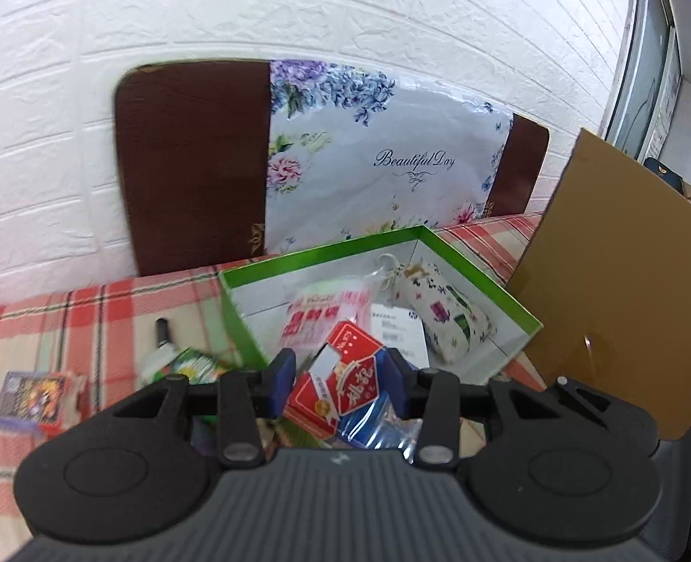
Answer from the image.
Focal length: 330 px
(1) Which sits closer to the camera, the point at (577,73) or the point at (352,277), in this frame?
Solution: The point at (352,277), by the look of it.
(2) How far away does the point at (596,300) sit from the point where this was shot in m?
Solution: It's roughly 0.273 m from the lens.
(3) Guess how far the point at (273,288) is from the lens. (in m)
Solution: 0.332 m from the camera.
